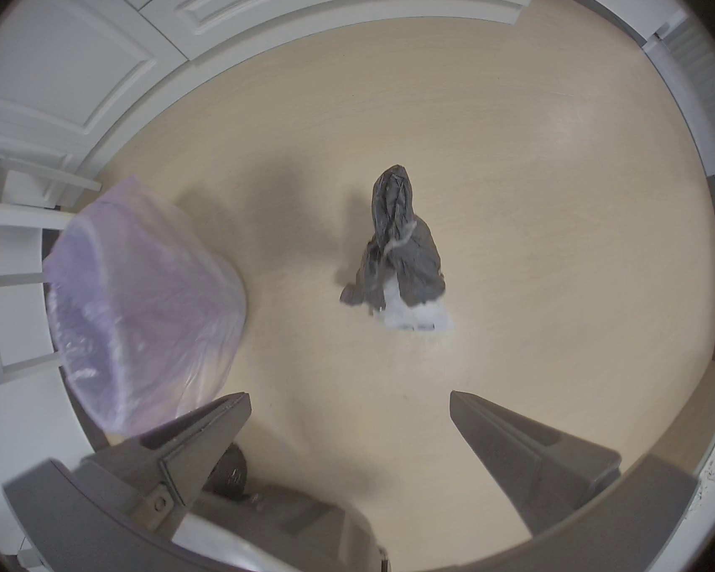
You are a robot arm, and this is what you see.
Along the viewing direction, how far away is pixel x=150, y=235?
14.2 centimeters
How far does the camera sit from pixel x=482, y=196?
30.8 centimeters
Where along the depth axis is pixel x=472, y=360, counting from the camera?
32.5 centimeters
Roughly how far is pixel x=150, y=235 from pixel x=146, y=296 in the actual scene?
5.7 centimeters
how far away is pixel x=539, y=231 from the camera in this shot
30.4 centimeters
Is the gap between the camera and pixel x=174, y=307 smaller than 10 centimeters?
no
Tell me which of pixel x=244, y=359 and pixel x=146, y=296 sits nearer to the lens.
pixel x=146, y=296
